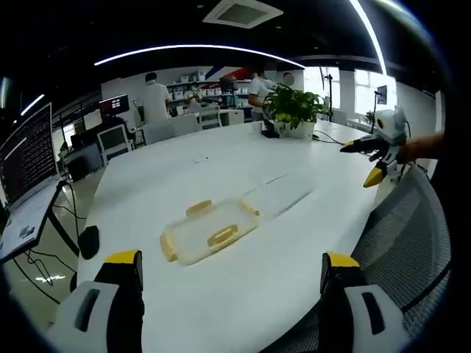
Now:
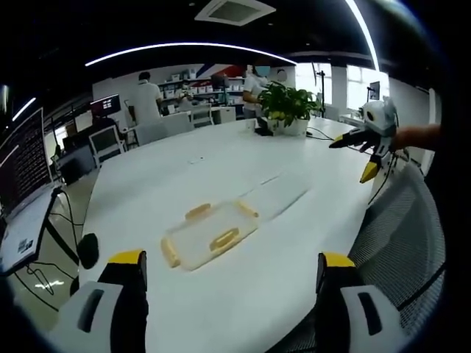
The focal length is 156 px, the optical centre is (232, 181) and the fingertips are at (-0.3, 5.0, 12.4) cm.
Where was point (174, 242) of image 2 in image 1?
[173, 237]
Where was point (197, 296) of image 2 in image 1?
[192, 290]
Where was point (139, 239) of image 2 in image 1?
[139, 233]
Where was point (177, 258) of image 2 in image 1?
[175, 252]
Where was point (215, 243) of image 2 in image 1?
[213, 238]
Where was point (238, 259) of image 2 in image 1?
[235, 255]
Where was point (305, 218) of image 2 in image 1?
[307, 219]
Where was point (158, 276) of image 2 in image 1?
[156, 270]
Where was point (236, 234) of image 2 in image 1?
[235, 231]
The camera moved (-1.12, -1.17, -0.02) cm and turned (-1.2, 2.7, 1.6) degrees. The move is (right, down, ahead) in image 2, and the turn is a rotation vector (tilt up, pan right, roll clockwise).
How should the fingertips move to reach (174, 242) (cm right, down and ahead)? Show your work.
Match in image 1: (173, 237)
Lens distortion: small
Corrected for the turn = (173, 237) rotated by (1.2, -2.7, -1.6) degrees = (166, 236)
Shift in x = 166 - 174 = -8 px, too small to triangulate
Estimated depth ≈ 27.6 cm
Right of the camera ≈ -11.5 cm
Down from the camera ≈ 11.9 cm
From the fingertips = (right, down, depth) - fingertips = (-11.5, 11.9, 27.6) - (-0.3, 5.0, 12.4) = (-11.2, 6.9, 15.2) cm
Between the fingers? no
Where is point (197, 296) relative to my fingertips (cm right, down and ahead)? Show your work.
Match in image 1: (192, 290)
Lens distortion: too large to triangulate
Estimated depth ≈ 18.4 cm
Right of the camera ≈ -5.3 cm
Down from the camera ≈ 17.2 cm
From the fingertips = (right, down, depth) - fingertips = (-5.3, 17.2, 18.4) - (-0.3, 5.0, 12.4) = (-5.0, 12.2, 6.0) cm
Between the fingers? no
